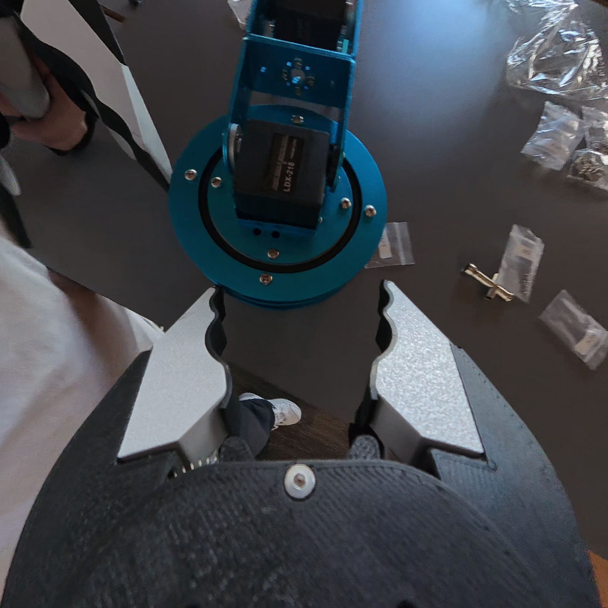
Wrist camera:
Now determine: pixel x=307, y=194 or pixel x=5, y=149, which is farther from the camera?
pixel x=5, y=149

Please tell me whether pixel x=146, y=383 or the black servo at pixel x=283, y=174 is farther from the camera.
the black servo at pixel x=283, y=174

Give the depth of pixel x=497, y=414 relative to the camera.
approx. 6.6 cm

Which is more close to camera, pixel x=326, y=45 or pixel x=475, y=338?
pixel x=326, y=45

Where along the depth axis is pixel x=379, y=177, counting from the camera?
approx. 14.3 cm

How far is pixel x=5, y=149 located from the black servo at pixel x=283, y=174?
approx. 26.2 cm

